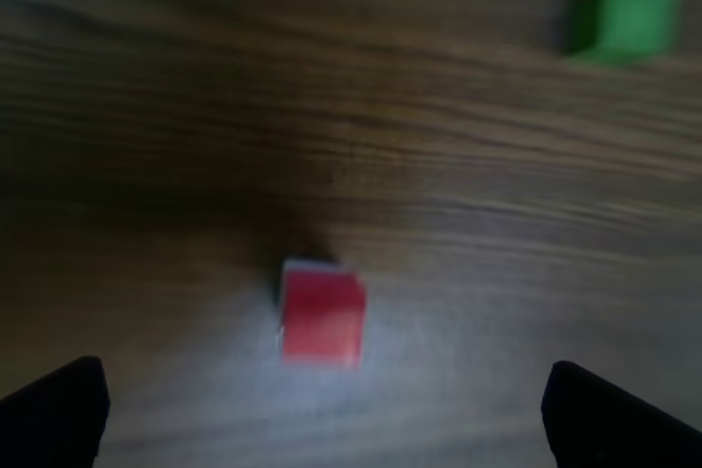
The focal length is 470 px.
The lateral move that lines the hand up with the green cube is 11.4 centimetres right.
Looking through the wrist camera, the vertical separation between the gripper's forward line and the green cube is 6.3 centimetres up.
